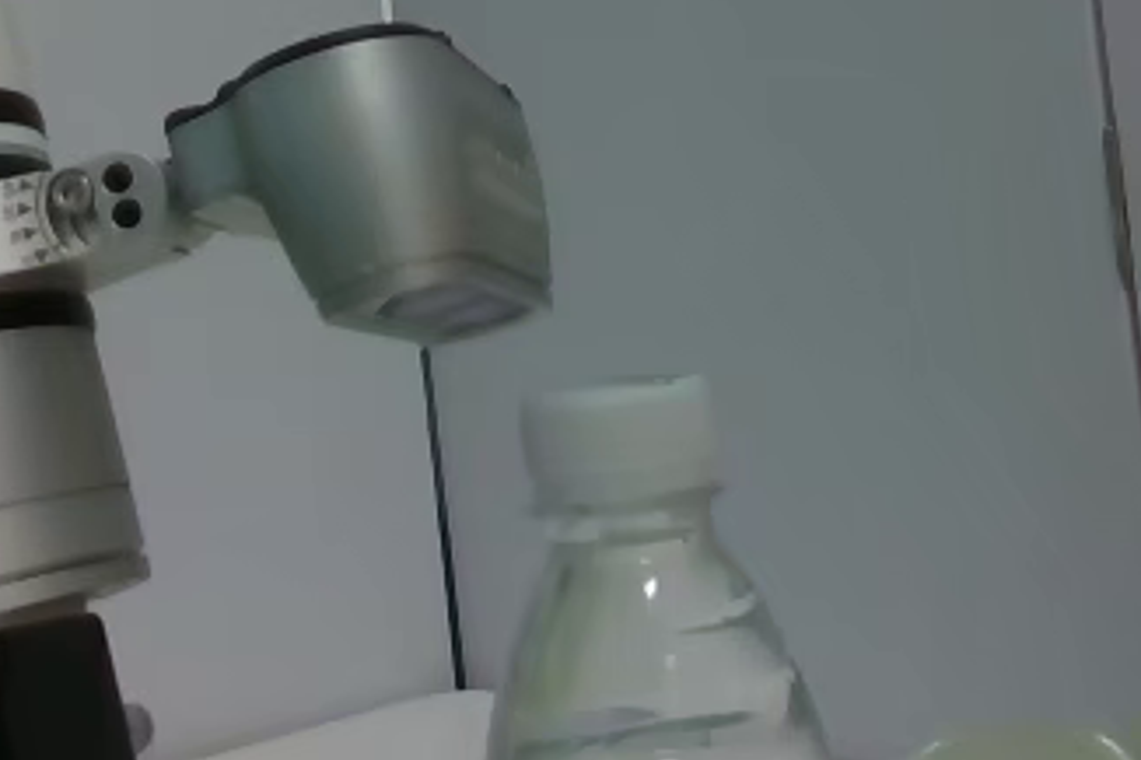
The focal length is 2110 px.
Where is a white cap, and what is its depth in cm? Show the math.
Position in the image: (635, 443)
Edges: (526, 457), (713, 432)
Span in the image = sqrt((713 - 526)**2 + (457 - 432)**2) = 189 px
Physical span ~ 3.1 cm
Distance = focal length * physical span / span in the image = 2110 * 3.1 / 189 = 34.6 cm
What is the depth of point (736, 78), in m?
0.755
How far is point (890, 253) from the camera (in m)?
0.702
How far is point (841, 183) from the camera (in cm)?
71.7
